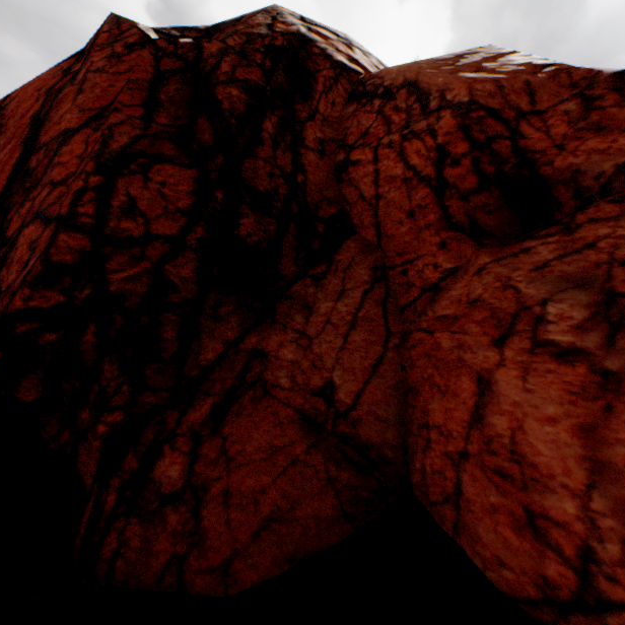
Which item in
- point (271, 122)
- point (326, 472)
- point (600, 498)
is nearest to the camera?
point (600, 498)

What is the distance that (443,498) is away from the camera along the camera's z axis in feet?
12.4

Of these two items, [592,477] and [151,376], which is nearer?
[592,477]

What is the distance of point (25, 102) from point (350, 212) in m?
8.97

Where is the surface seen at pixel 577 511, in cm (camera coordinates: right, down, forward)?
(228, 171, 274)

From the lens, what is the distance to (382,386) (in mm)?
4997

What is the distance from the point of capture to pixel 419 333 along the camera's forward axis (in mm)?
5023

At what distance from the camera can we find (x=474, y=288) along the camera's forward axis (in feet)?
15.2

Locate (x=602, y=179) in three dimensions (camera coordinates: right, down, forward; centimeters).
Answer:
(400, -184, 446)

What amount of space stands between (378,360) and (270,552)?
293cm

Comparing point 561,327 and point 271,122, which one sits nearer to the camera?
point 561,327

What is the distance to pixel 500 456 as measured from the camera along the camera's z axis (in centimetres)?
339

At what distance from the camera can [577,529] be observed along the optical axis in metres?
2.70

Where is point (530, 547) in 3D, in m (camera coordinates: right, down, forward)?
(1.98, 2.14, 2.91)

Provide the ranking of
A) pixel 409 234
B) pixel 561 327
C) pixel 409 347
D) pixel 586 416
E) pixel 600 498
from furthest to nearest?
1. pixel 409 234
2. pixel 409 347
3. pixel 561 327
4. pixel 586 416
5. pixel 600 498

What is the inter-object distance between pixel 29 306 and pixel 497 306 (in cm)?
633

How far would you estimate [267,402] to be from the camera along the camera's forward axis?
4.87 meters

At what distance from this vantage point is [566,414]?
3.16m

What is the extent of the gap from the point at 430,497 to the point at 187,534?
2.91 meters

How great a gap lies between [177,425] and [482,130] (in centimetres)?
677

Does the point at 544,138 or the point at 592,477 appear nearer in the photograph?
the point at 592,477

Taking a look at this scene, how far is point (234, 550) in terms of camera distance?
3623mm

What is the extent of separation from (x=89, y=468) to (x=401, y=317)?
5.10m
